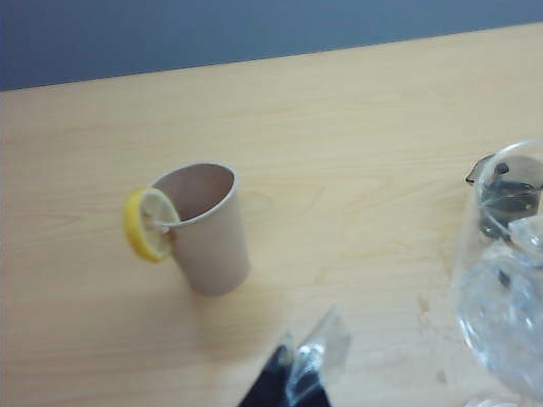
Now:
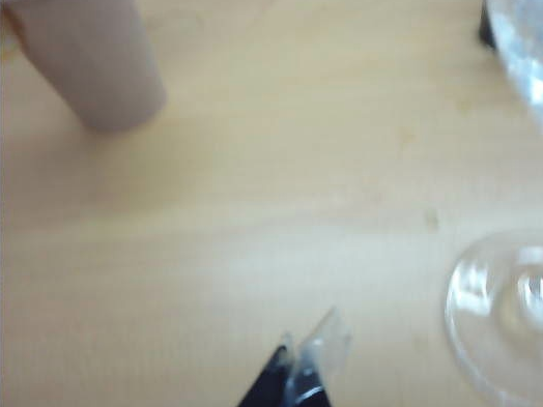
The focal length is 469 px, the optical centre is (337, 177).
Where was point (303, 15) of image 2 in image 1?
[346, 201]
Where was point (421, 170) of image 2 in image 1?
[434, 338]
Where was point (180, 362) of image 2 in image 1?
out of view
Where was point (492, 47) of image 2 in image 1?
[484, 238]
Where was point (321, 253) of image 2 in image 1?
[365, 401]
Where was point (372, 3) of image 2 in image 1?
[396, 194]
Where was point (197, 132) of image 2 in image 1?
[273, 297]
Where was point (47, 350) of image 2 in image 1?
out of view
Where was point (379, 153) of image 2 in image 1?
[404, 322]
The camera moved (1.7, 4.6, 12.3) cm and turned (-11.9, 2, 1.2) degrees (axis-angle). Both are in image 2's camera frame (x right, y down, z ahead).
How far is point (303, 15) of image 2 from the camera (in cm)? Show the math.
Same point in image 1: (346, 201)
Lens distortion: small
With the camera's turn undone = (346, 201) rotated by (11.9, -2, -1.2) degrees = (329, 103)
Parallax in y = 103 − 15 = 88 px
Pixels from centre = 103 − 177 = -74 px
Depth = (focal length × move down − pixels from centre × move ahead) / parallax = (469 × 4.6 − (-74) × 12.3) / 88 = (2157.4 − (-910.2)) / 88 = 3067.6 / 88 = 34.9 cm
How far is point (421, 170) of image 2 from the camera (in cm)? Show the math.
Same point in image 1: (434, 338)
Lens distortion: small
With the camera's turn undone = (434, 338) rotated by (11.9, -2, -1.2) degrees = (415, 233)
Parallax in y = 233 − 170 = 63 px
Pixels from centre = 233 − 177 = 56 px
Depth = (focal length × move down − pixels from centre × move ahead) / parallax = (469 × 4.6 − 56 × 12.3) / 63 = (2157.4 − 688.8) / 63 = 1468.6 / 63 = 23.3 cm
